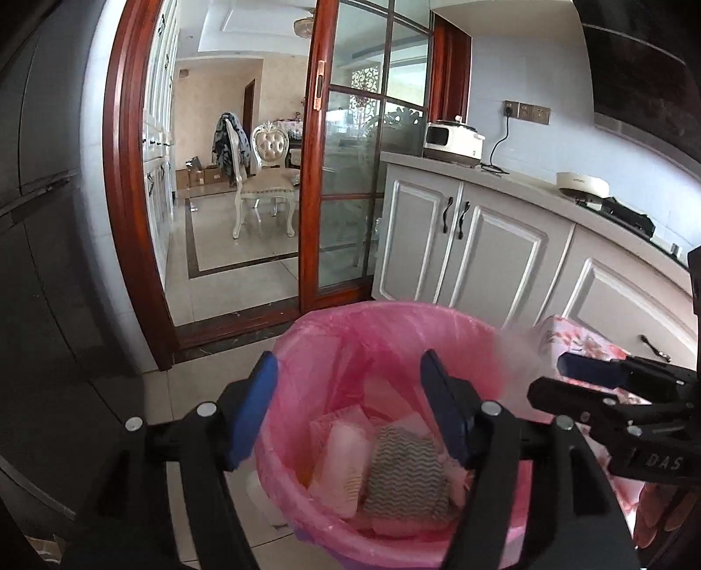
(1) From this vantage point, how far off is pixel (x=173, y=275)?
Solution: 158.7 cm.
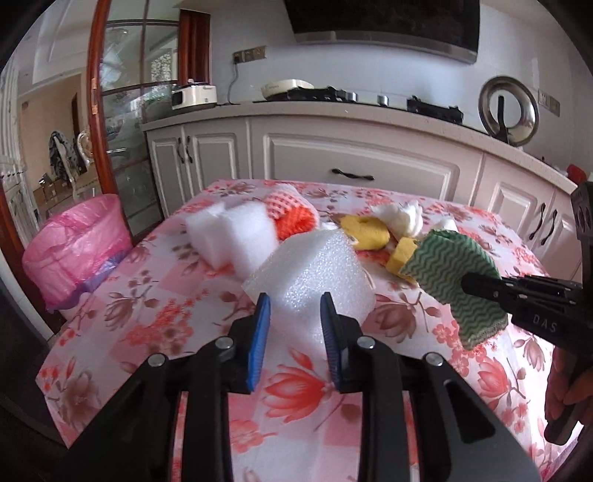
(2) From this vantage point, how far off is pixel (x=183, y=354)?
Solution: 17.9 cm.
